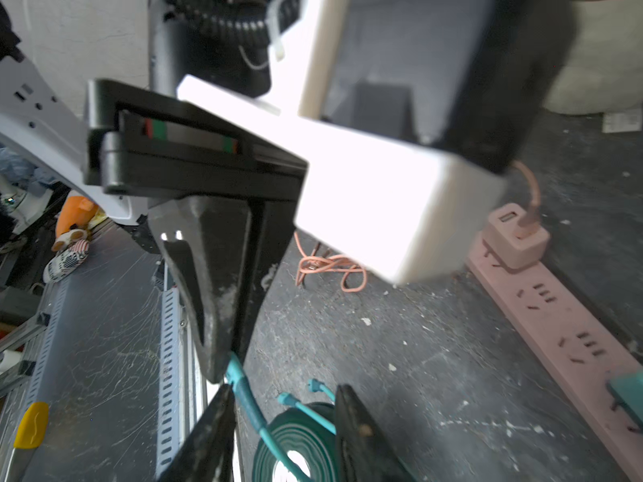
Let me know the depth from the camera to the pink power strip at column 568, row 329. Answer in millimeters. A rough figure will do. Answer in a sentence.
From the viewpoint of this photo, the pink power strip at column 568, row 329 is 240 millimetres away.
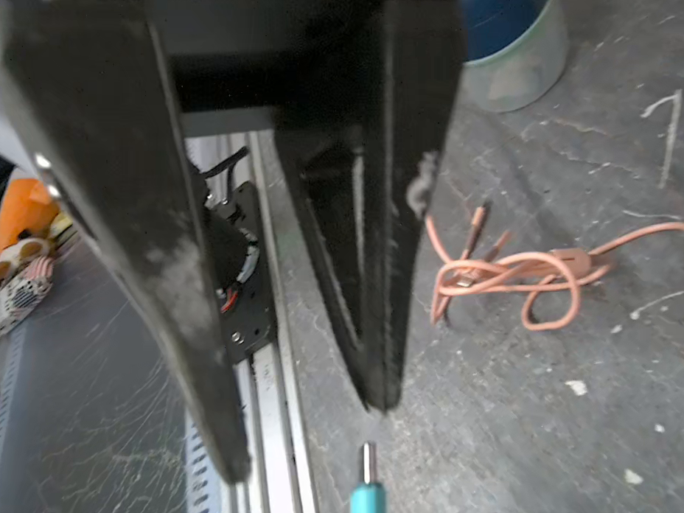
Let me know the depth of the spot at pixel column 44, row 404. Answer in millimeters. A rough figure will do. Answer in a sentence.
From the viewpoint of this photo, the spot at pixel column 44, row 404 is 647 millimetres away.
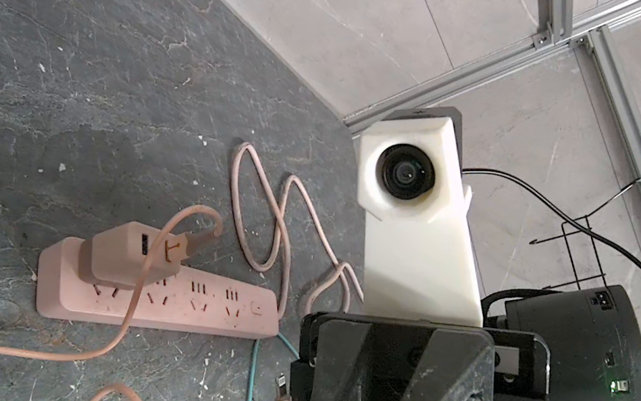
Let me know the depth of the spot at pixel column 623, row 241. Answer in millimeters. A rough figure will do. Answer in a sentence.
From the viewpoint of this photo, the spot at pixel column 623, row 241 is 725 millimetres away.
